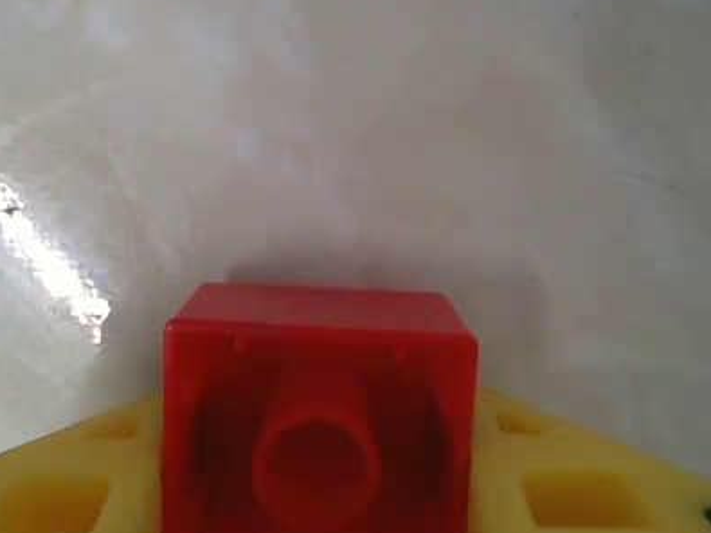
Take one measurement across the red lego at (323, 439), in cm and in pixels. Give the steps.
True span ≈ 3.2 cm
Opposite edges: (163, 435), (469, 444)
Span in the image = √((469 − 163)² + (444 − 435)²) = 306 px
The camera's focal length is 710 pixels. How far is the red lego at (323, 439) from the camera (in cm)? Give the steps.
Distance from the camera = focal length × true span ÷ span in the image = 710 × 3.2 ÷ 306 = 7.4 cm
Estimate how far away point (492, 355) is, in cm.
9.4
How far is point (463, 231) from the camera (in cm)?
9.3
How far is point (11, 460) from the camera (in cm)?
7.1
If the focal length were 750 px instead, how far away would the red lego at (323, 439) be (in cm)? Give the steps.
Distance from the camera = focal length × true span ÷ span in the image = 750 × 3.2 ÷ 306 = 7.8 cm
